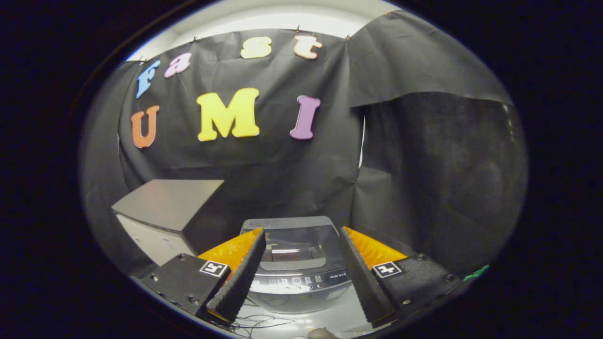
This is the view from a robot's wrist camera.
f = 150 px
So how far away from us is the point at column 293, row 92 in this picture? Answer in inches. 29.2 in
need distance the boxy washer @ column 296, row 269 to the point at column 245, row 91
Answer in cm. 93.6 cm
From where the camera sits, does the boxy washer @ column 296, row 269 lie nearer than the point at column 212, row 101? Yes
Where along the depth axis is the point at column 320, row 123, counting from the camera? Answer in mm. 848 mm
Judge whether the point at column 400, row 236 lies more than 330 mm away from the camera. Yes
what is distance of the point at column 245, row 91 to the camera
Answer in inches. 26.0 in
